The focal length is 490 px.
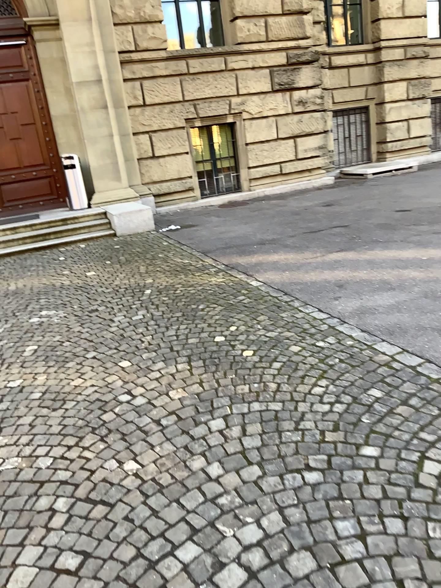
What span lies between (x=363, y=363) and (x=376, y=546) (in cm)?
140

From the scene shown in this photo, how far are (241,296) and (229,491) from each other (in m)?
2.48

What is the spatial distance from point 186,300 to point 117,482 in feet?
7.82

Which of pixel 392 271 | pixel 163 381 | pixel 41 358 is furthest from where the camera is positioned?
pixel 392 271

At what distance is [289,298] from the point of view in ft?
13.9

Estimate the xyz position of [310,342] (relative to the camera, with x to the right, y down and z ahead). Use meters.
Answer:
(0.63, 0.38, 3.39)

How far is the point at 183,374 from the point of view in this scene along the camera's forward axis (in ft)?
10.4

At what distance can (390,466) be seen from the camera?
6.95 feet

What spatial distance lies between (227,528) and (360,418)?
36.4 inches

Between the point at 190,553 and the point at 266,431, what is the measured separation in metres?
0.78

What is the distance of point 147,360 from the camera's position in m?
3.42

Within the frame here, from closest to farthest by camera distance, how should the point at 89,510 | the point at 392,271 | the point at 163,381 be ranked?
1. the point at 89,510
2. the point at 163,381
3. the point at 392,271

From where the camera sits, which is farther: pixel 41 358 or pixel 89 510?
pixel 41 358

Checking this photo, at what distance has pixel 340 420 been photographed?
97.6 inches

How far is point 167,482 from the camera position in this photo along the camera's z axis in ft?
7.27

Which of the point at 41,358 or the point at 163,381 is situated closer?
the point at 163,381

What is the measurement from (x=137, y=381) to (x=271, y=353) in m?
0.90

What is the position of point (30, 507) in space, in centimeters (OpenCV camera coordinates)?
(-84, 98, 217)

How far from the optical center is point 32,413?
2941 millimetres

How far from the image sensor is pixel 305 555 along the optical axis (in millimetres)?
1754

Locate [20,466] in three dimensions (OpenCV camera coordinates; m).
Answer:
(-1.00, 0.90, 2.46)

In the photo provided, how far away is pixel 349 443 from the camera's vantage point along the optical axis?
2297 millimetres

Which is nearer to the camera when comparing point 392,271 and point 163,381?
point 163,381
